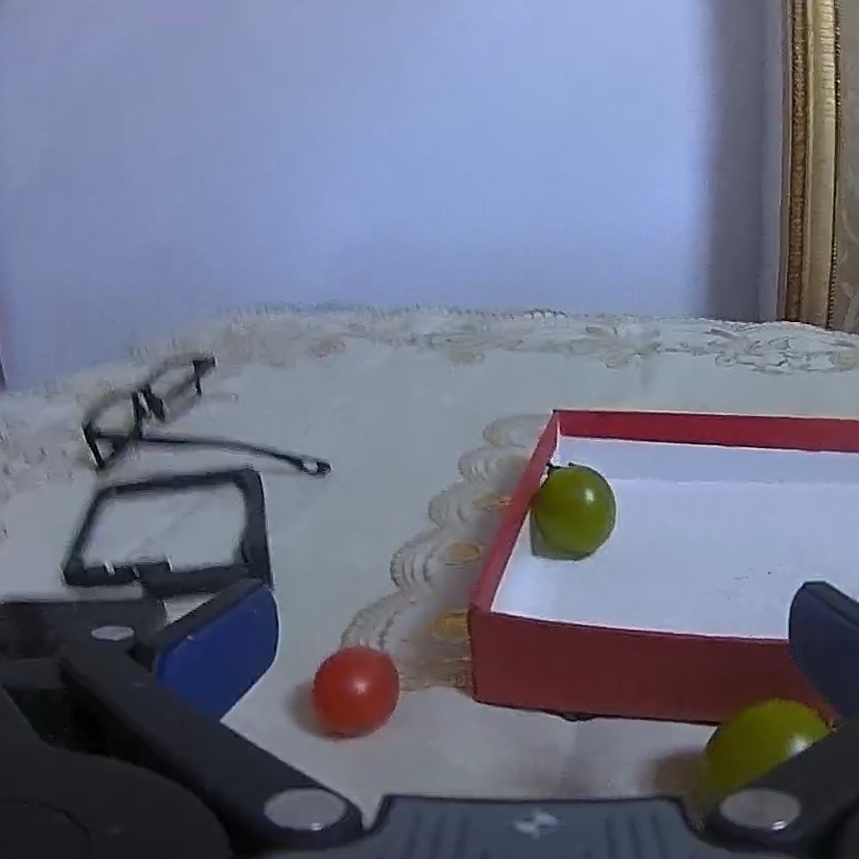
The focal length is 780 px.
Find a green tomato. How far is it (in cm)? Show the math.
Location: (570, 502)
Edges: (573, 464), (573, 557)
Span in the image = 557 - 464 = 93 px
Real span: about 3.7 cm
Distance from the camera = focal length * real span / span in the image = 780 * 3.7 / 93 = 31.0 cm
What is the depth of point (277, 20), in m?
0.94
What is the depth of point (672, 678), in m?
0.21
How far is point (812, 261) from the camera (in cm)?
93.4
